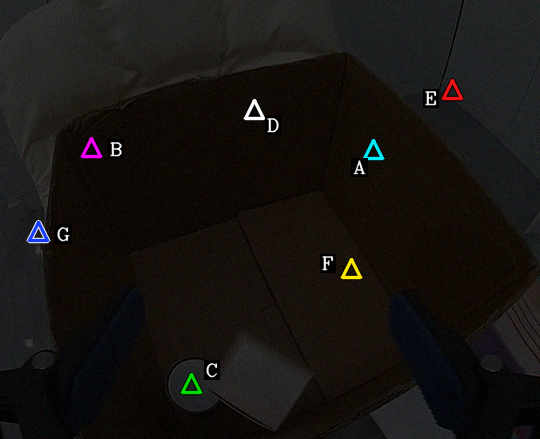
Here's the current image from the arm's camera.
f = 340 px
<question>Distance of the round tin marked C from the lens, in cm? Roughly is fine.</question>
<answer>27cm</answer>
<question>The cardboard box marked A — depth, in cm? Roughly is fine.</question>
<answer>34cm</answer>
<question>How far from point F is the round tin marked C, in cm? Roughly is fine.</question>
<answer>24cm</answer>
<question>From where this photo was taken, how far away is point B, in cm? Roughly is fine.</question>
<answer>27cm</answer>
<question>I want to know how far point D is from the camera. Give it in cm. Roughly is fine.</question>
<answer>32cm</answer>
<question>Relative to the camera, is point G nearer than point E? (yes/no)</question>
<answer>Yes</answer>
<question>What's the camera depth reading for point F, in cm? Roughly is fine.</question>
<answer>41cm</answer>
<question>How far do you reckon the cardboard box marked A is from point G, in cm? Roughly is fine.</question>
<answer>109cm</answer>
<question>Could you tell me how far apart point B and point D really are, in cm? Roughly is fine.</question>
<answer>16cm</answer>
